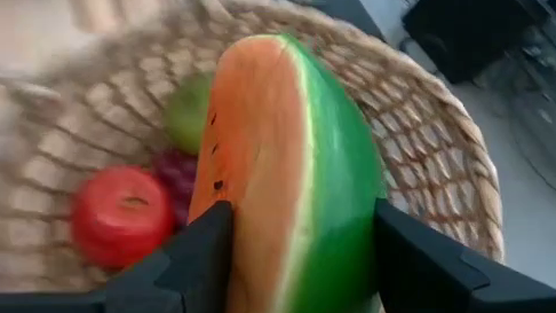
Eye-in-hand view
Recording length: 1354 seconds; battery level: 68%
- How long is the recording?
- The recording is 1354 seconds long.
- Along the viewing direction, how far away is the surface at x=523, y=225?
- 2.00 meters.
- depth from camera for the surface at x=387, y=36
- 2.48 meters.
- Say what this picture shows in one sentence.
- A dark gripper is at a watermelon slice over a woven basket that holds other fruit.
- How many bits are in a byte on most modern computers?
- Eight bits
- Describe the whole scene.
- A woven, light brown basket holds a few pieces of fruit, including a round red one, something green and something dark purple. A watermelon slice with a green rind is between the dark fingers of a gripper in front. The background is blurry, with some black objects near the top right.
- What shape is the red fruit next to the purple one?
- It is round.
